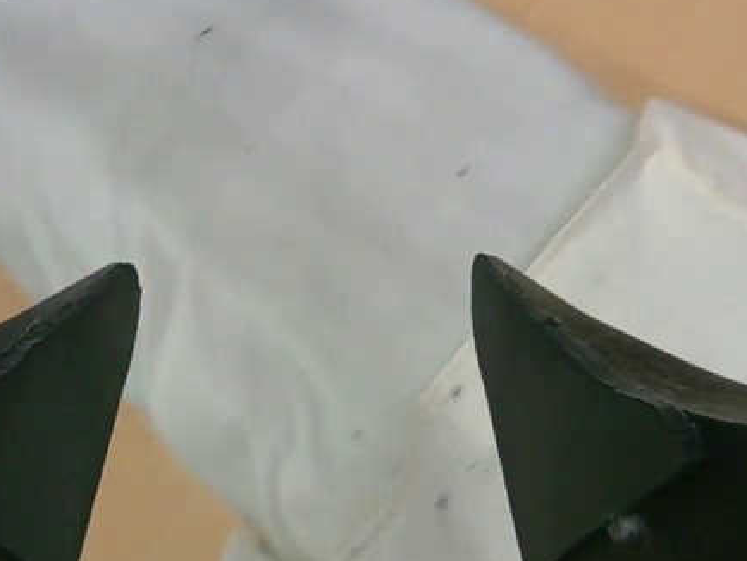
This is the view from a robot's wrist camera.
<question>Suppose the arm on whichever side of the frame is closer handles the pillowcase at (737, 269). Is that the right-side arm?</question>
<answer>yes</answer>
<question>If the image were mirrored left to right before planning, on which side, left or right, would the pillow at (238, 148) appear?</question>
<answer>right</answer>
